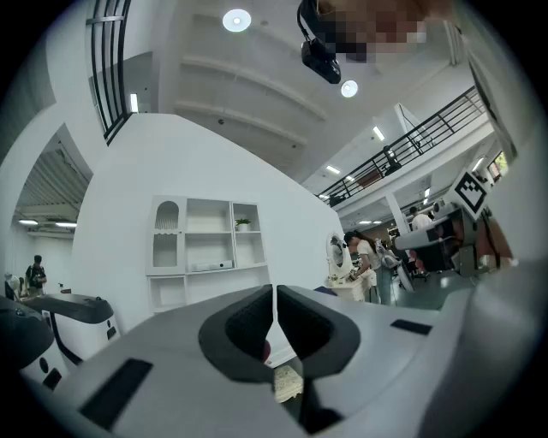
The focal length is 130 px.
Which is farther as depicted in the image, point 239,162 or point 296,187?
point 296,187

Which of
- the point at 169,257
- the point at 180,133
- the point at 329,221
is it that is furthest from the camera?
the point at 329,221

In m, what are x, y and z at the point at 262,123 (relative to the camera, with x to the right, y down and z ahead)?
(-0.487, -4.186, 4.836)

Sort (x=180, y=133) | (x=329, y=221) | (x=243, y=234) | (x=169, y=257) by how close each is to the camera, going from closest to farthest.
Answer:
1. (x=169, y=257)
2. (x=243, y=234)
3. (x=180, y=133)
4. (x=329, y=221)

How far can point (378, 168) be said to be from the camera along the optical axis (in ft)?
11.46

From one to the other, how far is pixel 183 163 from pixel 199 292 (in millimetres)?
1614

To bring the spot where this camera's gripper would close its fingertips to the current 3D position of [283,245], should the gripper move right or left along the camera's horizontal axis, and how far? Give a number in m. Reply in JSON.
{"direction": "right", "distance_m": 0.132}

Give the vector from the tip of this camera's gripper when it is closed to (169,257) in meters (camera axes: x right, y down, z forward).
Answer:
(-0.887, 0.259, 0.785)

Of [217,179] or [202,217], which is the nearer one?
[202,217]

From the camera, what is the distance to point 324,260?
204.1cm

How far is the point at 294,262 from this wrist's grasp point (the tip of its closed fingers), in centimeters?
174.2

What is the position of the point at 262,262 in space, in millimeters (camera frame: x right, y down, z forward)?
(-118, 443, 1317)

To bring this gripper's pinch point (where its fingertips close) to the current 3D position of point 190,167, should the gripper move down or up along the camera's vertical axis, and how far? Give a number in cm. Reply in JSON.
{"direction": "up", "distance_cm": 76.8}

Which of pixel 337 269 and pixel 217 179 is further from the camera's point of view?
pixel 337 269

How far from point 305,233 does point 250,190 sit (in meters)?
1.09

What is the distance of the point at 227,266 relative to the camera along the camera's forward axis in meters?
1.07

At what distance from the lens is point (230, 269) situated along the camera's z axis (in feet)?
3.54

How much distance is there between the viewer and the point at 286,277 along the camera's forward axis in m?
1.59

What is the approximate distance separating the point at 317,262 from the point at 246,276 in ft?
3.79

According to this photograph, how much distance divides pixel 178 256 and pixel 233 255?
471 millimetres

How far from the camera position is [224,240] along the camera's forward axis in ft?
4.53

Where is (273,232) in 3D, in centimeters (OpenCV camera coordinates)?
(-0.2, 16.8, 176.3)

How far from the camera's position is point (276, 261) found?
1617 millimetres

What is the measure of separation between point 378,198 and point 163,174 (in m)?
5.43

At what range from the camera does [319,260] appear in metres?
1.99

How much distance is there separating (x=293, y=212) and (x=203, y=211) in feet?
4.41

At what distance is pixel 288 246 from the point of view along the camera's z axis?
5.900 feet
